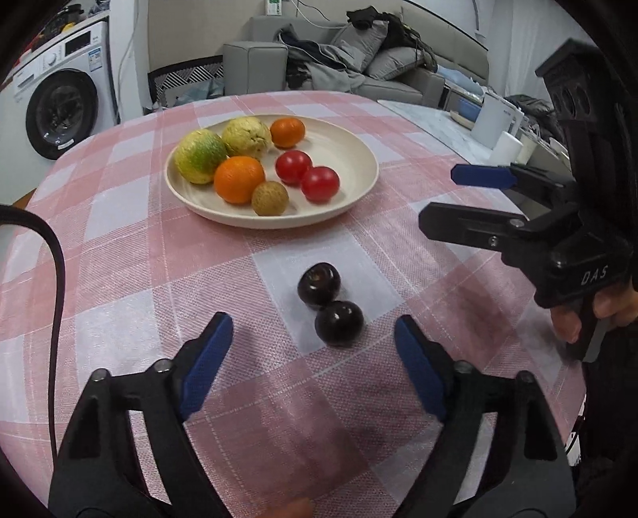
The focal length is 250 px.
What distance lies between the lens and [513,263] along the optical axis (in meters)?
0.08

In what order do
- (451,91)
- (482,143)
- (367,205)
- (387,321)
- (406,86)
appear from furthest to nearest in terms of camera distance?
(406,86) > (451,91) > (482,143) > (367,205) > (387,321)

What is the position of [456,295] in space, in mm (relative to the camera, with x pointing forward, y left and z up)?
(158, -107, -35)

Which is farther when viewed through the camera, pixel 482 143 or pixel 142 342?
pixel 482 143

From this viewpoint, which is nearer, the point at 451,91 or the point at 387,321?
the point at 387,321

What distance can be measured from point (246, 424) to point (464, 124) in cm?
123.5

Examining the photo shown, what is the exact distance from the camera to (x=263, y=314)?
13.7 cm

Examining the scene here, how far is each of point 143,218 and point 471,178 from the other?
28.2 centimetres

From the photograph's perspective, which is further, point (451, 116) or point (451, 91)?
point (451, 91)

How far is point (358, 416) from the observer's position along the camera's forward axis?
0.10m

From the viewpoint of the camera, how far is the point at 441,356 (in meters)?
0.07

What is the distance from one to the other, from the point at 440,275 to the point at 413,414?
0.11 m

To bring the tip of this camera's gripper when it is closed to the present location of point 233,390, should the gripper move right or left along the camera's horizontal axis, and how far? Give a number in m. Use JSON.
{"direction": "left", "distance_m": 0.040}

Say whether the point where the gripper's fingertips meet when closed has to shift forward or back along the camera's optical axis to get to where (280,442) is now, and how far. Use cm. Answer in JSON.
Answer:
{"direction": "back", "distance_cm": 4.0}

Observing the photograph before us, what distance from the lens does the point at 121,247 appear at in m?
0.15

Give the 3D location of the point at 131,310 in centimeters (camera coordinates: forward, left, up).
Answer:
(12.2, 11.6, -4.0)

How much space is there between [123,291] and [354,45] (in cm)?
168.1

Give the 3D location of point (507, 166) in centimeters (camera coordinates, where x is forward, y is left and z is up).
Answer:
(14.7, -16.2, 6.9)

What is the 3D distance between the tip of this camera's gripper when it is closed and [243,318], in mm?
40

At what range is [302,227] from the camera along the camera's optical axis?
0.605 ft

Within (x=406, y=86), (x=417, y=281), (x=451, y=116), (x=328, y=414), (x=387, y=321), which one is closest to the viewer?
(x=328, y=414)

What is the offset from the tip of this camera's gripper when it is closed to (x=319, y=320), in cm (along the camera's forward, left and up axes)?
(-0.9, -0.4, -0.2)

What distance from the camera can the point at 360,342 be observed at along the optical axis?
0.431ft

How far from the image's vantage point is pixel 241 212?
7.18 inches

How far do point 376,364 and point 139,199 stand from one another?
0.24m

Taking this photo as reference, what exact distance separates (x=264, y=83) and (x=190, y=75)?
823 millimetres

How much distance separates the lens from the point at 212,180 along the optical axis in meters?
0.20
